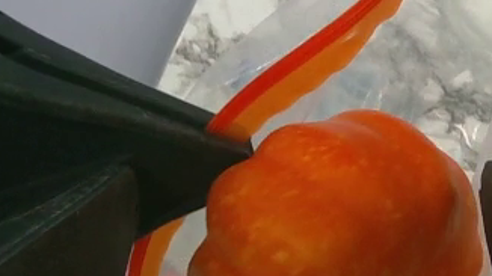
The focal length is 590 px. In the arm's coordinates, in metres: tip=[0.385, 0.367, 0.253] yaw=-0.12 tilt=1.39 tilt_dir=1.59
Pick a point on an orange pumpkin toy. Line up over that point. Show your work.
Orange pumpkin toy: at (335, 269)
Spot straight below the gripper: (307, 178)
Gap right in the picture ≈ 0.010 m
Gap up in the picture ≈ -0.024 m
Picture right, in the arm's axes = (cos(yaw), sin(yaw)) = (cos(-0.12), sin(-0.12)) = (0.993, -0.120)
Picture up, in the arm's axes = (-sin(yaw), cos(yaw)) = (0.120, 0.993)
Move = gap right * picture right + gap up * picture up = 0.010 * (0.993, -0.120) + (-0.024) * (0.120, 0.993) = (0.007, -0.025) m
Target = tip + move = (0.385, 0.367) + (0.007, -0.025) = (0.392, 0.342) m
Distance to move = sqrt(0.007^2 + (-0.025)^2) = 0.026 m
Lined up before moving (within 0.02 m)? 0.026 >= 0.02, so no
